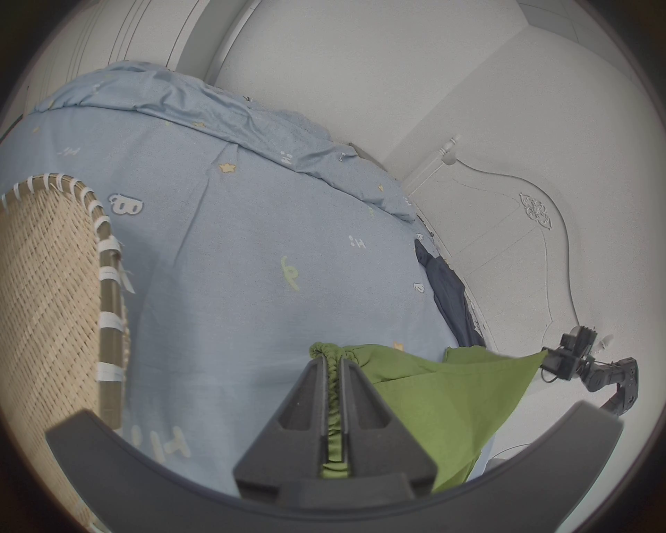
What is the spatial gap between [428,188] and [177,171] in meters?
1.274

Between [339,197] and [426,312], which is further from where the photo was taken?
[339,197]

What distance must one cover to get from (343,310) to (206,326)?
7.10 inches

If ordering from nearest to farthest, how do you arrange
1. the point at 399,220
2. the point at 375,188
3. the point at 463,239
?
the point at 375,188 < the point at 399,220 < the point at 463,239

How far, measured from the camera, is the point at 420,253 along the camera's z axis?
2.006 ft

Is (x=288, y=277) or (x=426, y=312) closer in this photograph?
(x=288, y=277)

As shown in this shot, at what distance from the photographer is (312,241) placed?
12.07 inches

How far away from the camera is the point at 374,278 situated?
0.362 m

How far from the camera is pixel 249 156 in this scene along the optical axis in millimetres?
343

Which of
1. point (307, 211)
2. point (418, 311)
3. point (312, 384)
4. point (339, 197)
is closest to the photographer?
point (312, 384)

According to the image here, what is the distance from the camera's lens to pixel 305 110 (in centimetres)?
106.2

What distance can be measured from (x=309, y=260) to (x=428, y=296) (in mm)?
397

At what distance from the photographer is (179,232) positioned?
0.169 m

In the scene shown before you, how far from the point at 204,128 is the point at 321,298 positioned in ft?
1.484

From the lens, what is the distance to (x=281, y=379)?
15.8cm

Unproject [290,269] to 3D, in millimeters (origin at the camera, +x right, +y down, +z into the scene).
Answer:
(-58, 4, 244)

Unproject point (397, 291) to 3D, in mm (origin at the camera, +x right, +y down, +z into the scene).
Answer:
(146, 55, 390)

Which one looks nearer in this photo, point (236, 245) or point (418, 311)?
point (236, 245)

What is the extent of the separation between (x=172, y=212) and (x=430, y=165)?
1.391 metres

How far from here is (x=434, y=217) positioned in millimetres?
1004

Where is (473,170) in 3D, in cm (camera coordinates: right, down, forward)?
(82.3, -56.3, 81.0)

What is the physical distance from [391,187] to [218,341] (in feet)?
2.536

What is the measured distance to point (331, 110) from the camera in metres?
1.100
